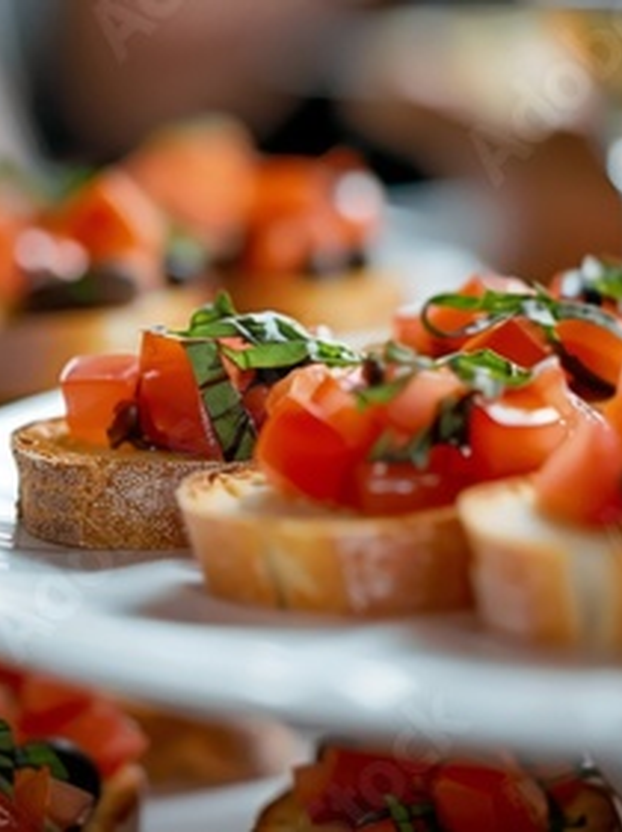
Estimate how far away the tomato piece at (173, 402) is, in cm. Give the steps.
Opposite edges: (149, 329), (191, 456)
Physical size: about 2.1 cm
Apparent size = sqrt((191 - 149)^2 + (456 - 329)^2) = 134 px
Focal length: about 4160 px
Depth = focal length * physical size / apparent size = 4160 * 2.1 / 134 = 65.2 cm
